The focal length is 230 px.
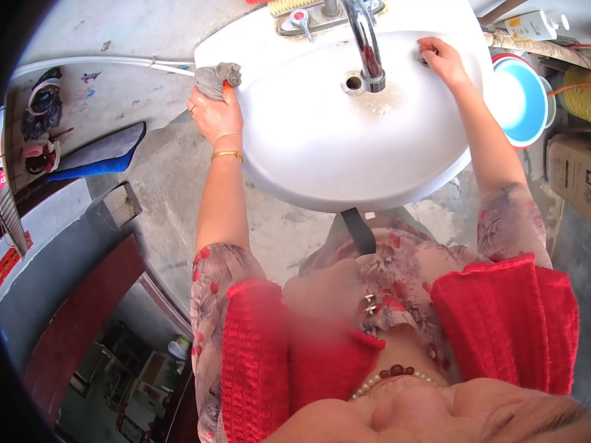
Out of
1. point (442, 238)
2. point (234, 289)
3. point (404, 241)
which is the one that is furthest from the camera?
point (442, 238)

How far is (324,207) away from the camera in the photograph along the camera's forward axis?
1.432 feet

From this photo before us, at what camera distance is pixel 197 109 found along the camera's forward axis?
0.341 meters

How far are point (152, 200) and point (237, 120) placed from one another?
148.4 centimetres

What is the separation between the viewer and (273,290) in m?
0.189

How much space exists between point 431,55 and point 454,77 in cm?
6.4

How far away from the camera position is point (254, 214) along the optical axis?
1366 mm

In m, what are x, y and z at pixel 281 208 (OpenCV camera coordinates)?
(-0.084, -0.079, 1.339)

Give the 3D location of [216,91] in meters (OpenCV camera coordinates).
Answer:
(-0.143, -0.222, 0.330)

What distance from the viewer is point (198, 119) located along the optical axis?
35.3 cm

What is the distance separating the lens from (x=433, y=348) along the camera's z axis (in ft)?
0.496

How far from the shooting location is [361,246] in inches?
12.66

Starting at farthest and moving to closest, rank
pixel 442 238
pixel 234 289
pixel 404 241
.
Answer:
pixel 442 238 → pixel 404 241 → pixel 234 289

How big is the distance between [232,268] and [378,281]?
0.173 metres

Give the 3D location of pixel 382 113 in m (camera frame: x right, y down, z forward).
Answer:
(0.188, -0.243, 0.440)

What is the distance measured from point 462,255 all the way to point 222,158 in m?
0.382

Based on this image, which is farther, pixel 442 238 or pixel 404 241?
pixel 442 238

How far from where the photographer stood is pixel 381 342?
170mm

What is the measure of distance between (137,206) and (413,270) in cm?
187.7

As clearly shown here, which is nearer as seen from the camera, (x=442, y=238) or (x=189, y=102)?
(x=189, y=102)

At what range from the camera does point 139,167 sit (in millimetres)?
1321

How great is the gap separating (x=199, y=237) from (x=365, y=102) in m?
0.433
